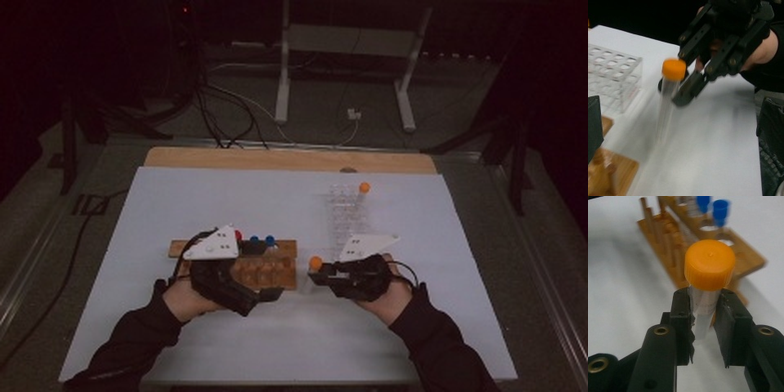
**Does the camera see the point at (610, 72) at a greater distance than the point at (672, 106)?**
Yep

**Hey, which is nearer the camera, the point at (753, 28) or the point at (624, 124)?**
The point at (753, 28), it seems.

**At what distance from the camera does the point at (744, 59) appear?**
Approximately 17.9 centimeters.

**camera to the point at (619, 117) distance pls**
It's about 29.2 centimeters away.

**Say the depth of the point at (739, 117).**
Roughly 35.6 centimeters.

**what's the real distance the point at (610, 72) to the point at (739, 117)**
Estimated: 25.0 centimeters.

